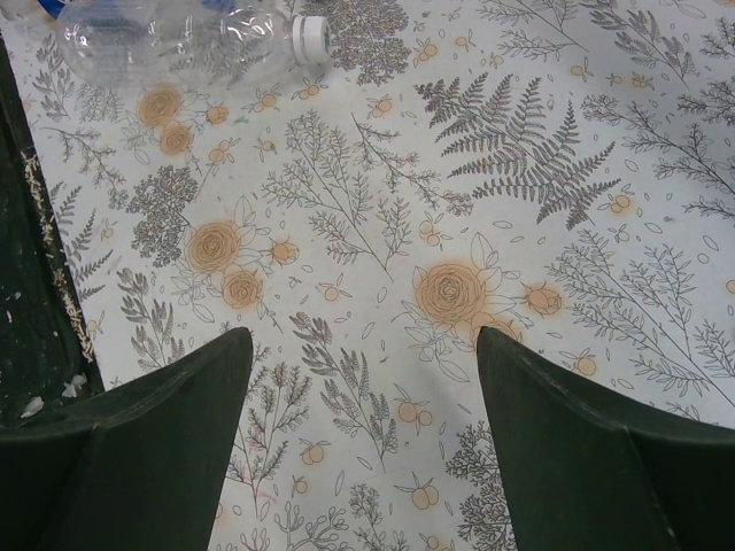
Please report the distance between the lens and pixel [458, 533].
24.3 cm
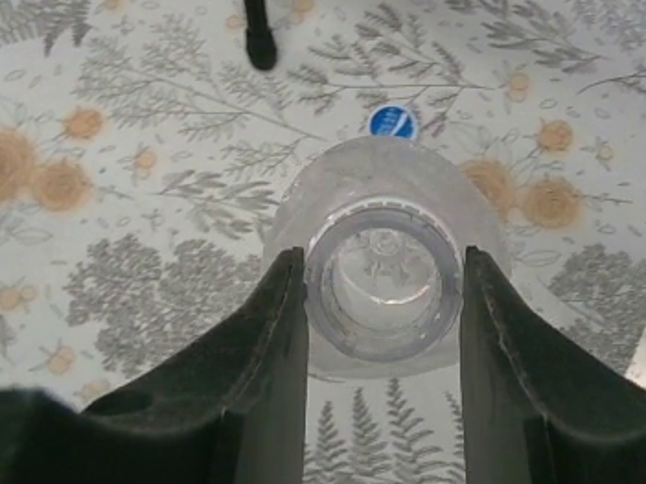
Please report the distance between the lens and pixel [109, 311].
41.5 cm
